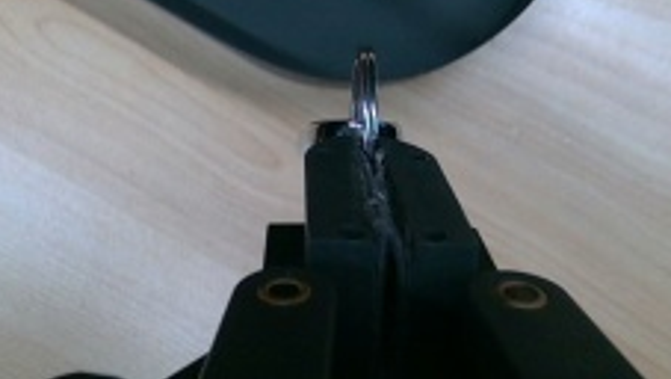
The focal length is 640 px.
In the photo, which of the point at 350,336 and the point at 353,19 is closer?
the point at 350,336

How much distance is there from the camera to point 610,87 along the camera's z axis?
0.245m

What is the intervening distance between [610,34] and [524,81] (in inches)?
1.46

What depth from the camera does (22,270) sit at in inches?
9.38

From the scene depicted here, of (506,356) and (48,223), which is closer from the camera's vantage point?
(506,356)

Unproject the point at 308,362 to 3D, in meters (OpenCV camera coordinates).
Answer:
(-0.003, 0.017, 0.062)

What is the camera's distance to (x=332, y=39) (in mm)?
238

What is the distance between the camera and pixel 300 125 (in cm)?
24.0

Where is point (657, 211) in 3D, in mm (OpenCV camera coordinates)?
(123, 8, 250)

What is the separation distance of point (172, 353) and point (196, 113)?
91 mm

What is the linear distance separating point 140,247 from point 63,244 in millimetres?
29

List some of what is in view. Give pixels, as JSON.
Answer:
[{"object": "small metal ring", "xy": [362, 96]}]

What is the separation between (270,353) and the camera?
0.209ft

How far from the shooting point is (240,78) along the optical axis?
0.238 meters

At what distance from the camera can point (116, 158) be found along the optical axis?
0.779 feet

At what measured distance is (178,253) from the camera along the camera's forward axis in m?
0.241
